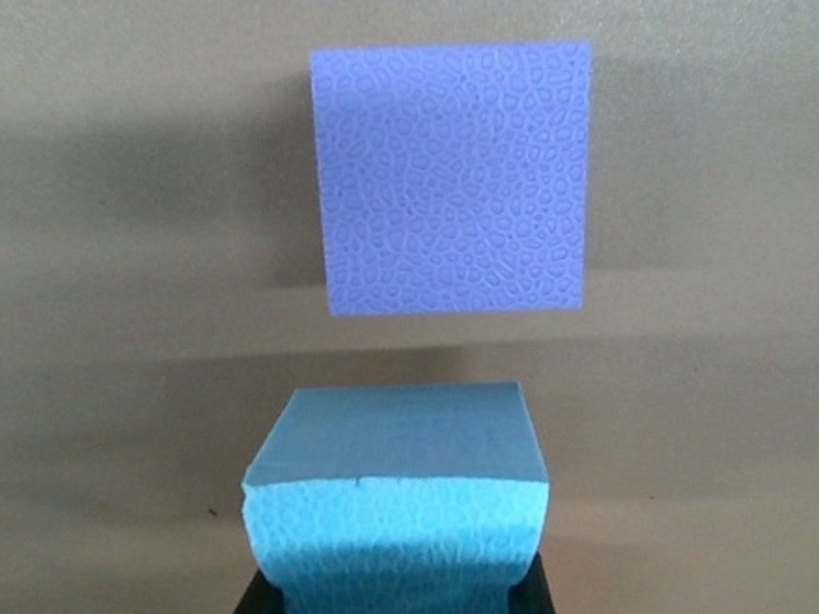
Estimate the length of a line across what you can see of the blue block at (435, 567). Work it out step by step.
True span ≈ 5.1 cm
Endpoints: (265, 573), (528, 564)
Span in pixels = √((528 - 265)² + (573 - 564)²) = 263 px
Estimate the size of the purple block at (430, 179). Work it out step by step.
True span ≈ 5.8 cm
Endpoints: (319, 183), (583, 175)
Span in pixels = √((583 - 319)² + (183 - 175)²) = 264 px
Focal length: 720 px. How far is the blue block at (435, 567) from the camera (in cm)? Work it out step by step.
Depth = focal length · true span / span in pixels = 720 · 5.1 / 263 = 14.0 cm
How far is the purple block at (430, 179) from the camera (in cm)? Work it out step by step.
Depth = focal length · true span / span in pixels = 720 · 5.8 / 264 = 15.8 cm
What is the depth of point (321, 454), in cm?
14.5
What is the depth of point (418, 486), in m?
0.134
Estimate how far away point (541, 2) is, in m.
0.201
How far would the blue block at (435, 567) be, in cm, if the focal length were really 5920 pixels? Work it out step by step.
Depth = focal length · true span / span in pixels = 5920 · 5.1 / 263 = 114.8 cm
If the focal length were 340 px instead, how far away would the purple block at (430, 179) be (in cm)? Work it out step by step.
Depth = focal length · true span / span in pixels = 340 · 5.8 / 264 = 7.5 cm
